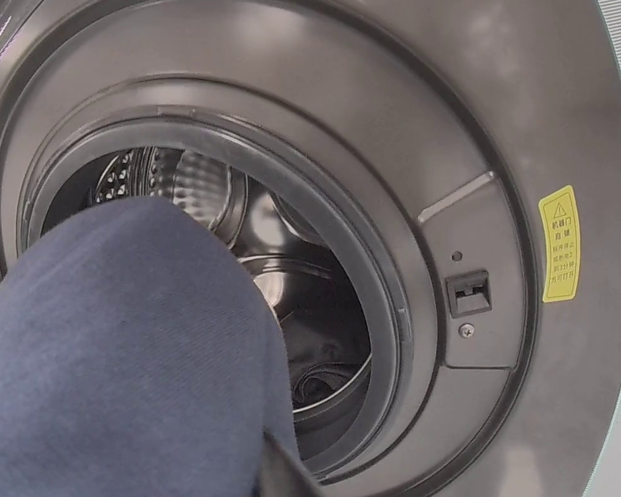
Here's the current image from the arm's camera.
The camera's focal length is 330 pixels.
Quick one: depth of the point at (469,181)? 15.0 cm
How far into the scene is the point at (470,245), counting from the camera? 16.0 cm
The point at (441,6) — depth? 12.1 cm
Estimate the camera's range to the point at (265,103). 15.4 cm
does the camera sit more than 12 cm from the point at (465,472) yep
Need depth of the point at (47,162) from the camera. 18.0 cm
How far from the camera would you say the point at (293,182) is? 16.2 cm
